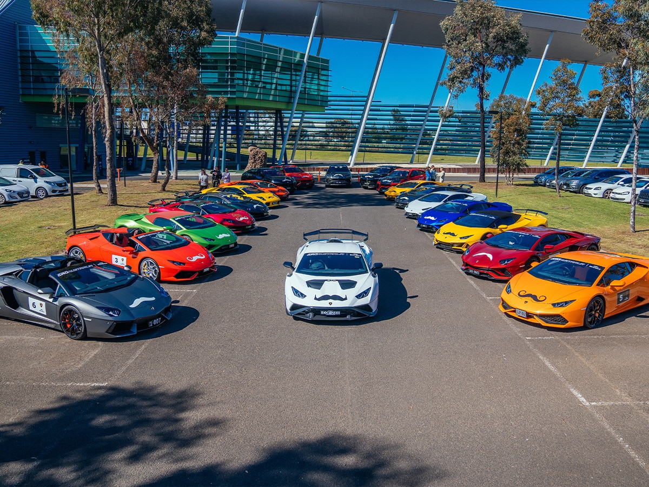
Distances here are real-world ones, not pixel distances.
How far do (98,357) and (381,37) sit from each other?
50749mm

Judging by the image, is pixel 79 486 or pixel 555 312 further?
pixel 555 312

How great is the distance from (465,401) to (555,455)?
1447 millimetres

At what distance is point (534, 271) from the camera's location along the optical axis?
1148 centimetres

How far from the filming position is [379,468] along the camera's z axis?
571 centimetres

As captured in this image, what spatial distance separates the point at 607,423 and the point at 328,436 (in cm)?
368

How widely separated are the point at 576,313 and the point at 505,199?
21315mm

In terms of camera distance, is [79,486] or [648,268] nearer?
[79,486]

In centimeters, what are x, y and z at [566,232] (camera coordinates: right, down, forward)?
(683, -30, 1450)

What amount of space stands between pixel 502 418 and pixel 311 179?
30.1 meters

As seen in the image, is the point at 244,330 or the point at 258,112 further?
the point at 258,112

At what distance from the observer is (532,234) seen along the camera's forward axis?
14148 mm

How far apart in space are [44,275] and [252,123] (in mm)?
60930

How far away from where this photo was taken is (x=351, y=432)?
6.44 m

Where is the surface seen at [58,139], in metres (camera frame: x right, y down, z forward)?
(-24.23, -9.44, 46.84)

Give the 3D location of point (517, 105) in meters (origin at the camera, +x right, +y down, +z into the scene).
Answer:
(12.67, -9.02, 33.69)

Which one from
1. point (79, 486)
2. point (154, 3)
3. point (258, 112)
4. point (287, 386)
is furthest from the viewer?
point (258, 112)

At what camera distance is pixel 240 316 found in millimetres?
10828

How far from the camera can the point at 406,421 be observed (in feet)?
22.0

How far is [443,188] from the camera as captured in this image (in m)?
26.6

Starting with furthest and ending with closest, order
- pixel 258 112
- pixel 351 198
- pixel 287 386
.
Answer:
1. pixel 258 112
2. pixel 351 198
3. pixel 287 386

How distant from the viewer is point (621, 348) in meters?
9.24

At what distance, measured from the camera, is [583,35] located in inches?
832
